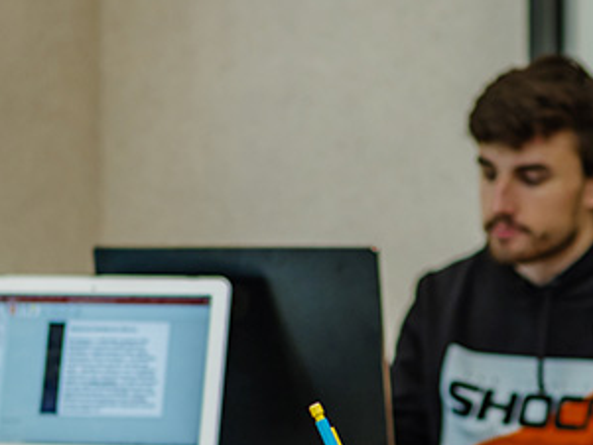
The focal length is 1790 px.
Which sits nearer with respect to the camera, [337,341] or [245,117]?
[337,341]

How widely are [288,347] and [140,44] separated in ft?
6.13

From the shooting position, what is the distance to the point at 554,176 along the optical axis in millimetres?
2917

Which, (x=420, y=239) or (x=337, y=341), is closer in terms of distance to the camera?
(x=337, y=341)

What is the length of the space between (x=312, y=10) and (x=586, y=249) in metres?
1.23

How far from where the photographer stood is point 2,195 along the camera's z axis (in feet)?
13.1

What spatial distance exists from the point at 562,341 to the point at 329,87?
122cm

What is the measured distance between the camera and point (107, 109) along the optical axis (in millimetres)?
4293

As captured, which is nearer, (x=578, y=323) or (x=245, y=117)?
(x=578, y=323)

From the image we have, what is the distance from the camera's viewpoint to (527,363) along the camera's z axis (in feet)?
9.65

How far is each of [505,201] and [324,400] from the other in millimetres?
610

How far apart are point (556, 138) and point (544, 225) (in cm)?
14

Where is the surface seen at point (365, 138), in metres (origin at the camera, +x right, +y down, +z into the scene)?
(0.15, -0.18, 3.93)

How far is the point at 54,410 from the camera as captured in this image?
2.60 meters

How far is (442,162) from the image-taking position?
384 cm

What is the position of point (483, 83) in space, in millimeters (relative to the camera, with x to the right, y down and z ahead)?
(398, -296, 3810)

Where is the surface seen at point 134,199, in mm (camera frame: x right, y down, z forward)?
(-375, -51, 4255)

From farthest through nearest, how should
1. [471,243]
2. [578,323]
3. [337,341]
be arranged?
[471,243]
[578,323]
[337,341]

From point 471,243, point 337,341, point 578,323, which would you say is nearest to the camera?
point 337,341

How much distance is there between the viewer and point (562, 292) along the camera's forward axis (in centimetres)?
296

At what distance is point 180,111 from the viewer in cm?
418

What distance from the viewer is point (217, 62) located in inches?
163

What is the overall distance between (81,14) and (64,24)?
79mm
